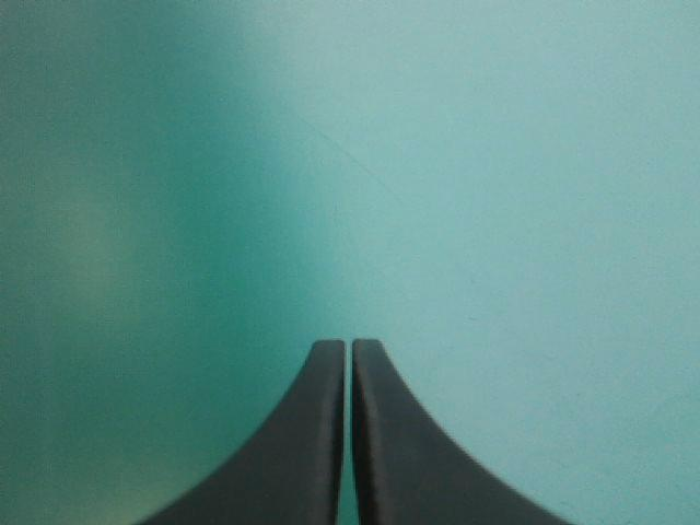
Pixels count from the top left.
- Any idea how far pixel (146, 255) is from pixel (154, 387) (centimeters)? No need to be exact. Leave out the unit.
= 8
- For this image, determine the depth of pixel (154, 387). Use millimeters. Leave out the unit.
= 316
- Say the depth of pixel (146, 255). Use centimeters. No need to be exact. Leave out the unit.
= 35
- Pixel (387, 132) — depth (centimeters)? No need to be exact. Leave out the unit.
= 37
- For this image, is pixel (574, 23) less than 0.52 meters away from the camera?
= Yes.
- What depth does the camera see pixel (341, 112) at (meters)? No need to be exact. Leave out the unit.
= 0.38
